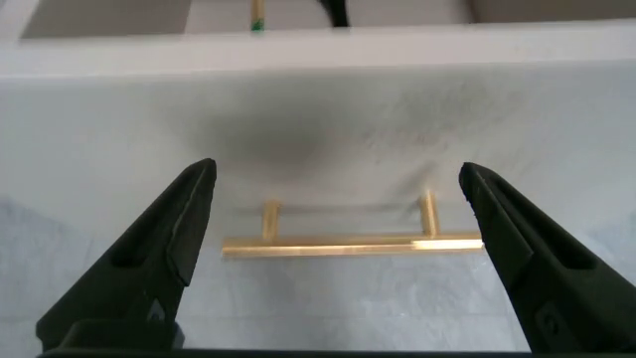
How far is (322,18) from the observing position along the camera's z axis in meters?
0.328
